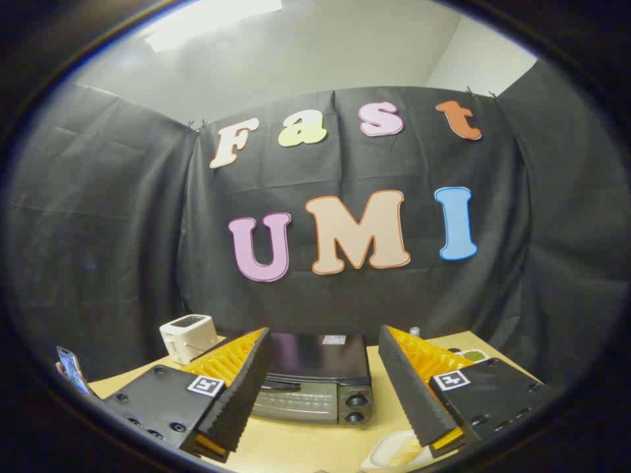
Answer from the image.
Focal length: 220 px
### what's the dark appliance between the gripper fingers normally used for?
It's normally used for toasting, baking or reheating food.

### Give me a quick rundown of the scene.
A gripper with two black and yellow fingers reaches over a light-coloured table with a dark toaster oven and a small white appliance on it. Black curtains hang behind, with big colourful letters spelling "Fast UMI". There's a bright ceiling light at the top.

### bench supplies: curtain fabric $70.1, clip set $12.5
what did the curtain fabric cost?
$70.1

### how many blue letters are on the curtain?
Just one

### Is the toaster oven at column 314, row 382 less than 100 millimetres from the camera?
No

